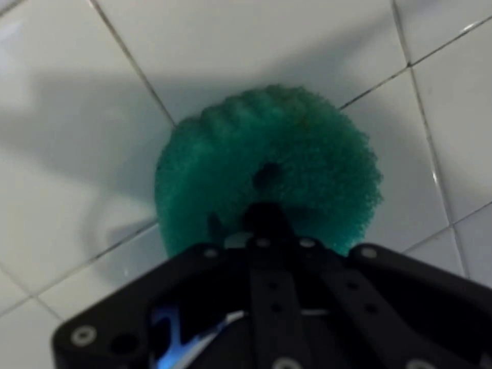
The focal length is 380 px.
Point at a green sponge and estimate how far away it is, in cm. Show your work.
Position in the image: (271, 147)
Opposite edges: (156, 171), (377, 169)
Apparent span = √((377 − 156)² + (171 − 169)²) = 221 px
Real span ≈ 9.3 cm
Depth = focal length × real span / apparent span = 380 × 9.3 / 221 = 16.0 cm
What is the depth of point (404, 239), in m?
0.224
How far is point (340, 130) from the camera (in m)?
0.147
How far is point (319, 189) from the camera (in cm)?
15.5
